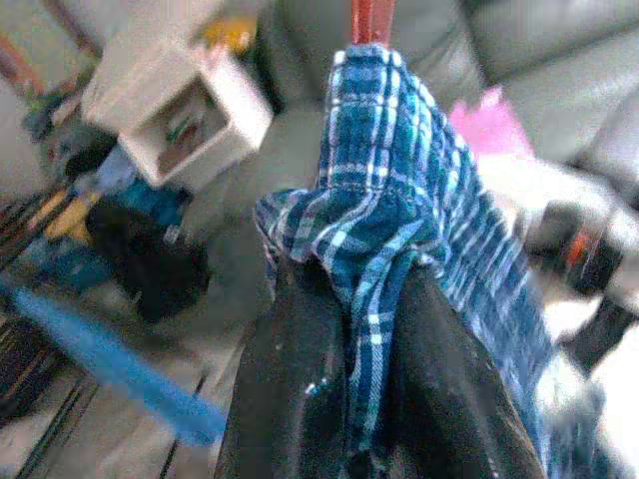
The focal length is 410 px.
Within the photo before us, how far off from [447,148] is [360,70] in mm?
31

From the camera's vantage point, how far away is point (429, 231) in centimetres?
7.9

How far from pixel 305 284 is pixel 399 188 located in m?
0.029

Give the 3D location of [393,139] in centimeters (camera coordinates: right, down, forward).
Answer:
(1.5, -2.1, 8.5)

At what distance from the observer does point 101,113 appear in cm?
117.2

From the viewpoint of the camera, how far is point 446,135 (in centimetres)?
10.1

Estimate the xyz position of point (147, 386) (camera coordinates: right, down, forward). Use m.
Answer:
(-0.364, 0.307, 0.840)

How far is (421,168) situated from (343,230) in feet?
0.097

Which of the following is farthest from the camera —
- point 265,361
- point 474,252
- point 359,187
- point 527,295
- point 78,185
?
point 78,185

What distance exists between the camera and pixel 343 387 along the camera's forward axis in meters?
0.060

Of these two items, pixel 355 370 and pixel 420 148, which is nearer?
pixel 355 370

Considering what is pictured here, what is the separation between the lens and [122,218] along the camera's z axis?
902 mm

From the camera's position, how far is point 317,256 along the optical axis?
74 millimetres

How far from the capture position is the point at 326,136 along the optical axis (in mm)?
89

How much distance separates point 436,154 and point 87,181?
0.992 m

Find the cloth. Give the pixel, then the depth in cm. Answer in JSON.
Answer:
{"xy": [399, 200], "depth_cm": 8.0}

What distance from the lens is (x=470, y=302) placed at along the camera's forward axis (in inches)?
5.40

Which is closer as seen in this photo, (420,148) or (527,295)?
(420,148)
